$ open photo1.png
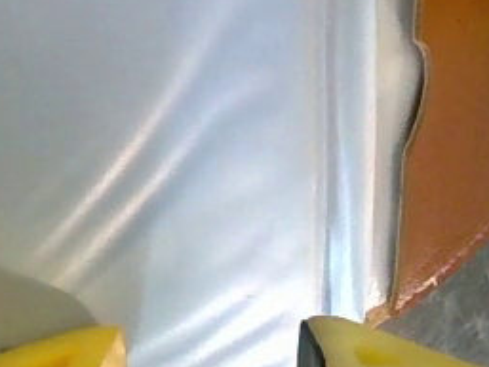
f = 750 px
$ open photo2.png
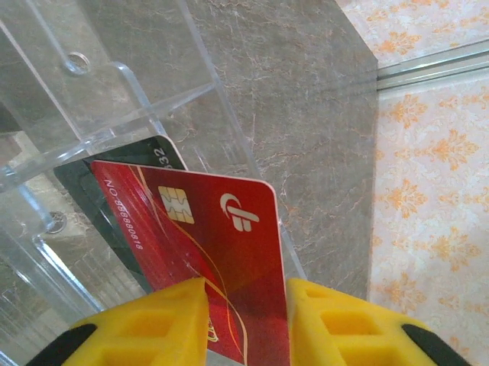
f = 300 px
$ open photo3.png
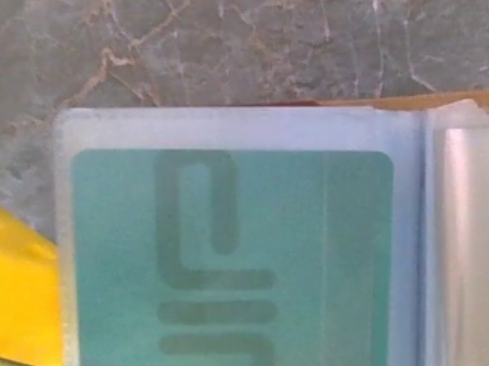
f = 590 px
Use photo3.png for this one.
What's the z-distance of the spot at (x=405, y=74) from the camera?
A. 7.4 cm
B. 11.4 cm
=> B
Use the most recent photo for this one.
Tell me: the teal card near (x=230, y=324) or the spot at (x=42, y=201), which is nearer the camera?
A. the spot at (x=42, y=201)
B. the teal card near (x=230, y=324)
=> B
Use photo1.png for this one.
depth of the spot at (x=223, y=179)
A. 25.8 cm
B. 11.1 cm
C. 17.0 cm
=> B
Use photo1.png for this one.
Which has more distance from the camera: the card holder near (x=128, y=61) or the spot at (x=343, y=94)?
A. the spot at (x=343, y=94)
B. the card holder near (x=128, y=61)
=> A
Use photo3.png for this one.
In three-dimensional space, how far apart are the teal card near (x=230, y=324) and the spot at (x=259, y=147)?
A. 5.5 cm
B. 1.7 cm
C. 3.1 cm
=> C
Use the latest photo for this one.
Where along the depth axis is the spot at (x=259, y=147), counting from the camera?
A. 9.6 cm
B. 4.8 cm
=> A
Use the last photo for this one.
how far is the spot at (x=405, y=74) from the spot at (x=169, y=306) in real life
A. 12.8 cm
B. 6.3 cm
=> B
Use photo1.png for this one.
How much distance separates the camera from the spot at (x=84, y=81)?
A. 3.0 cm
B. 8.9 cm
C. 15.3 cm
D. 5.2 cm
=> B
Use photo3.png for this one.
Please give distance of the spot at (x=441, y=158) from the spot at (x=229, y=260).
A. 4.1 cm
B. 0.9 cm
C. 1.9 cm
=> A
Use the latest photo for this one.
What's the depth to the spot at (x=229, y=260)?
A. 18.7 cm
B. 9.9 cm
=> B
